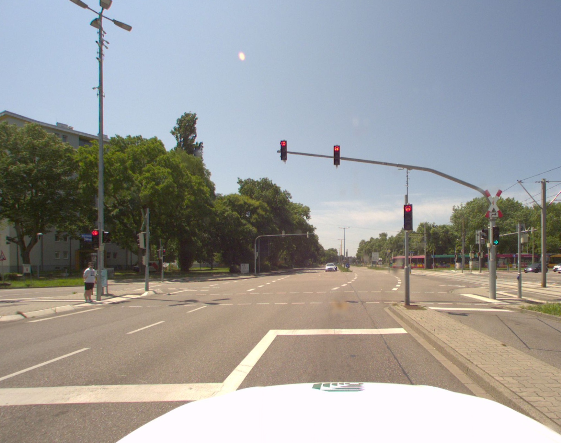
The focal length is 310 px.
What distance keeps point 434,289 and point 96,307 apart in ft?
52.2

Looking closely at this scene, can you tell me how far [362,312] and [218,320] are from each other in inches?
162

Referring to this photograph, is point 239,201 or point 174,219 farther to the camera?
point 239,201

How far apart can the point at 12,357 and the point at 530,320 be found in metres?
11.3

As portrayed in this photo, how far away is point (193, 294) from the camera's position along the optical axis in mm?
16980

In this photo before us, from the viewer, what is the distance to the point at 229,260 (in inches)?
1873

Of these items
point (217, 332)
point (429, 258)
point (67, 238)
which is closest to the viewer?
point (217, 332)

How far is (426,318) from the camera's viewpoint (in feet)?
22.6

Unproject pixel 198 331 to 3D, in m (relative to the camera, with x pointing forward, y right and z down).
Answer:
(7.35, -1.84, 2.50)

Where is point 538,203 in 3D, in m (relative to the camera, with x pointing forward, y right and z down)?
(18.68, 17.13, -1.35)

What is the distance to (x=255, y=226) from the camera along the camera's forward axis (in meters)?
45.6

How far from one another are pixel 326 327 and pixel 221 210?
39.1m

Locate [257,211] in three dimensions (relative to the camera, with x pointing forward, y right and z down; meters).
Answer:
(47.27, -2.92, -1.29)

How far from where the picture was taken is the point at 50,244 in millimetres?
56078

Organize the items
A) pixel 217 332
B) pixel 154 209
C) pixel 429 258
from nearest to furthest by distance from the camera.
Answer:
1. pixel 217 332
2. pixel 154 209
3. pixel 429 258

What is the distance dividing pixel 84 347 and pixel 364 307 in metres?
7.44

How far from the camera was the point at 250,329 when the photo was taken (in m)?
7.28

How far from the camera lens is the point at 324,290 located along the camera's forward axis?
16363 mm

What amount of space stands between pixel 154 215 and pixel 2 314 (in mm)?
31728

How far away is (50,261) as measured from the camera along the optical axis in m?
55.8

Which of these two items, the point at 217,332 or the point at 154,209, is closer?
the point at 217,332

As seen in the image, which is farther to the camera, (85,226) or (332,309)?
(85,226)

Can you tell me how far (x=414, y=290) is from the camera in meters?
15.6
